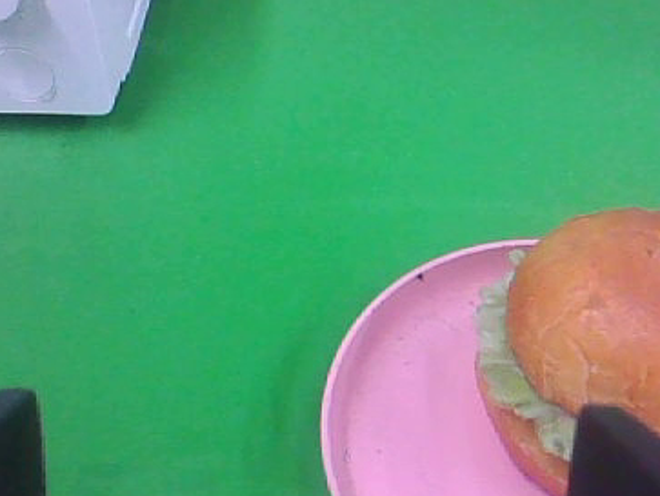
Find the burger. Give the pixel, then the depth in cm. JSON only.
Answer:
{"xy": [635, 337], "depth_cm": 29.0}

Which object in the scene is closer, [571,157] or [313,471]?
[313,471]

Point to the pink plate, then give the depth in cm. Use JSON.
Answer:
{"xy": [422, 495], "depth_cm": 36.8}

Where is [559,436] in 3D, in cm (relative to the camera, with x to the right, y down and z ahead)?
(8.2, 6.8, 33.1)

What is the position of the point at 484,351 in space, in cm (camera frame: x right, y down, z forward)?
(6.0, 4.0, 35.8)

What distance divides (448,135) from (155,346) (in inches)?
8.23

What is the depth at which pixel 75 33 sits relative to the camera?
18.57 inches

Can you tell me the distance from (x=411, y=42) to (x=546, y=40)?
0.085 m

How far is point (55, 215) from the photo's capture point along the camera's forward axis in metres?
0.479

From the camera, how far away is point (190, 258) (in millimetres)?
457

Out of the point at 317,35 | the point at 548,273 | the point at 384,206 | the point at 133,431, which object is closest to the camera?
the point at 548,273

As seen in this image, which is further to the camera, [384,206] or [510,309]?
[384,206]

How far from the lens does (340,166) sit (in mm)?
502

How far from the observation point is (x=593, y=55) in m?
0.567

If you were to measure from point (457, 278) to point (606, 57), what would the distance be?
224 mm

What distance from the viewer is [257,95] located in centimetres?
54.4

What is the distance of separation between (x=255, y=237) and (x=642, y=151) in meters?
0.220

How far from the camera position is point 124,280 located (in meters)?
0.448

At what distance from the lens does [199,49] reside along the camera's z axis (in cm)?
57.5
